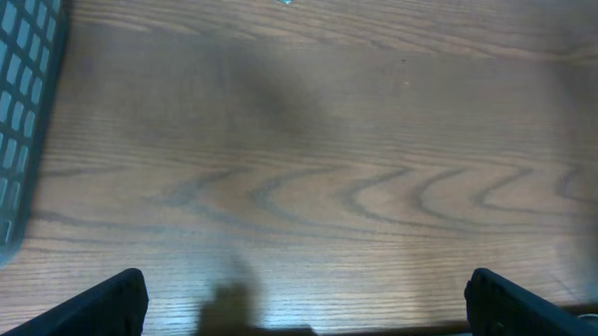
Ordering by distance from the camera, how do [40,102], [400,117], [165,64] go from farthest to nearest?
[400,117], [165,64], [40,102]

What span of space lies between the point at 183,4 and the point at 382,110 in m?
0.30

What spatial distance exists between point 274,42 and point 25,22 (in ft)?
0.88

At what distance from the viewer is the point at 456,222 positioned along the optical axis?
0.45 m

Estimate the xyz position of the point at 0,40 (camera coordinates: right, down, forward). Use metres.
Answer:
(-0.256, -0.110, 0.286)

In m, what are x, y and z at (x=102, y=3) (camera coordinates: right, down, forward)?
(-0.253, -0.211, 0.426)

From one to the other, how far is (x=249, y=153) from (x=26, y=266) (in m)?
0.27

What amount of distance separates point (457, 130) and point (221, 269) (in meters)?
0.38

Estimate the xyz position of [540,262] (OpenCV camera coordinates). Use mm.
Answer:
(340, 133, 455)

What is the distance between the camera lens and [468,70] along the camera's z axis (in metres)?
0.50

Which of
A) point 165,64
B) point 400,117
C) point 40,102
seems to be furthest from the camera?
point 400,117

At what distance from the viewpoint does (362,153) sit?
17.47 inches

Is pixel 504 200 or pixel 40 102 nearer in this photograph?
pixel 40 102

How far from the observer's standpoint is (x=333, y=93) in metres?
0.46

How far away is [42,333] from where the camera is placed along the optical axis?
64 mm

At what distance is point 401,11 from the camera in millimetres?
505

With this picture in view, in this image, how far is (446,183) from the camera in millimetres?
456

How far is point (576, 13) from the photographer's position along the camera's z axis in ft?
1.87

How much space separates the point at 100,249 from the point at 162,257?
0.07 metres

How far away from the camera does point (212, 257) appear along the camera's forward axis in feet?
1.26

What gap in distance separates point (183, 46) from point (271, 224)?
0.26 meters

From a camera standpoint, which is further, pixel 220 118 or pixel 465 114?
pixel 465 114

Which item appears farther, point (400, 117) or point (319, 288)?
point (400, 117)
